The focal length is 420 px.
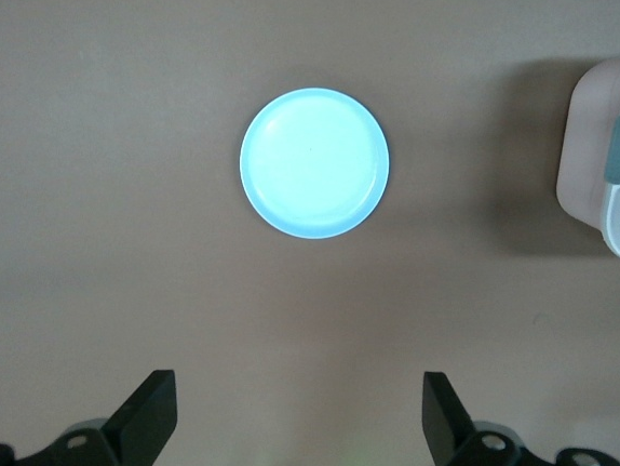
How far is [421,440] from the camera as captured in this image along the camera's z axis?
65.7 cm

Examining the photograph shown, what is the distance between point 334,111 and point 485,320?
0.368m

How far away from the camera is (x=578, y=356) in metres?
0.617

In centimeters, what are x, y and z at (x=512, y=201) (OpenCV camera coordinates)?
(27.3, -4.2, 55.3)

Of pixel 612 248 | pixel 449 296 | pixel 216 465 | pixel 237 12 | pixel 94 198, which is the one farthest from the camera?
pixel 216 465

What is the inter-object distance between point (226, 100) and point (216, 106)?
15 millimetres

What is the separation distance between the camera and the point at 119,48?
0.506 meters

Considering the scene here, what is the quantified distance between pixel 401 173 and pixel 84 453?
49.4cm

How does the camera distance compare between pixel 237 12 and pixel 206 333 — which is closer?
pixel 237 12

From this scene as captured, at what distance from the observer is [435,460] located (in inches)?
5.11

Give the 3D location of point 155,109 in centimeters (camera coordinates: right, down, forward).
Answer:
(-19.2, -15.3, 52.5)

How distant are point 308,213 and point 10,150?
38.5 centimetres

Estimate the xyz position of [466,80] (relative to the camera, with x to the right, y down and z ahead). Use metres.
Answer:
(0.194, -0.189, 0.513)

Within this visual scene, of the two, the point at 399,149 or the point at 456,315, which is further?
the point at 456,315

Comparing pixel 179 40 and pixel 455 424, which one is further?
pixel 179 40

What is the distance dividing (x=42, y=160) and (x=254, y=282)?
31.2 centimetres

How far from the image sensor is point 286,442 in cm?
65.9

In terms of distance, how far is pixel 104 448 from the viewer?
103mm

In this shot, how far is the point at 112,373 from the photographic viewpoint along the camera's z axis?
62.6cm

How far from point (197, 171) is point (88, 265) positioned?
204 millimetres

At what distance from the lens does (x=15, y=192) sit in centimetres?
55.4

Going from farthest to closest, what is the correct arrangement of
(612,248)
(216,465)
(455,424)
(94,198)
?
(216,465), (94,198), (612,248), (455,424)

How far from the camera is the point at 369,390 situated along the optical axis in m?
0.633
